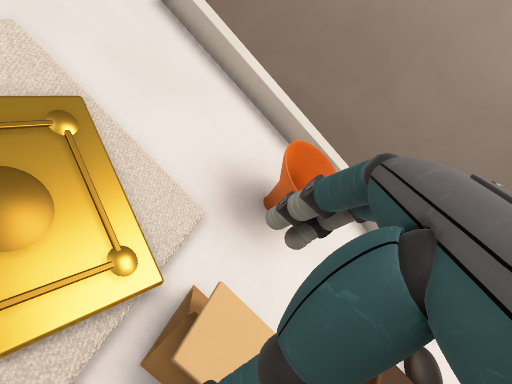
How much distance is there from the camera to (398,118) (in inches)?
80.41

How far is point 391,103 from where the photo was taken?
2.012m

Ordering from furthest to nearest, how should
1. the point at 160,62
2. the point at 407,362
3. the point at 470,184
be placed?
the point at 407,362, the point at 160,62, the point at 470,184

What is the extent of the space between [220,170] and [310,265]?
0.638 feet

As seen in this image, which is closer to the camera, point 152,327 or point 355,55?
point 152,327

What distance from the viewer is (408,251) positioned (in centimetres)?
7.4

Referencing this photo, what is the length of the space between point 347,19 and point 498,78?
752 millimetres

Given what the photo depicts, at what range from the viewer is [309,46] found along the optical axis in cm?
200.7

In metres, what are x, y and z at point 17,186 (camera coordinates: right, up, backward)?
(-0.199, 0.005, -0.319)

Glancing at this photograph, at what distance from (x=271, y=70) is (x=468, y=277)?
7.266 feet

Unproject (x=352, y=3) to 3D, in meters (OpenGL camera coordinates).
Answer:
(0.460, 0.898, -1.818)

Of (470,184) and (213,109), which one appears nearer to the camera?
(470,184)

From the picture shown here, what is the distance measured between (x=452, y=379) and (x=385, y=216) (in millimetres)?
752

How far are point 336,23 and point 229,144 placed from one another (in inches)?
62.66

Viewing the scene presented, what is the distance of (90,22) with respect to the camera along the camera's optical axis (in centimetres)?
49.5

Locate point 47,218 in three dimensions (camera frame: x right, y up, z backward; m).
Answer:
(-0.178, -0.023, -0.326)

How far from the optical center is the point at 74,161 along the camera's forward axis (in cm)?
36.9

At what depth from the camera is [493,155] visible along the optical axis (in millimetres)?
1965

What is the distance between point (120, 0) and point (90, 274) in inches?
16.43

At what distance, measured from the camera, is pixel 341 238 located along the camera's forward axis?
0.654 meters

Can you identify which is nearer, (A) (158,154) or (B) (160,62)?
(A) (158,154)

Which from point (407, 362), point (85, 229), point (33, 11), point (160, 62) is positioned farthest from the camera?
point (407, 362)

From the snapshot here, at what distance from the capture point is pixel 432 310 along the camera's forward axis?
0.216ft
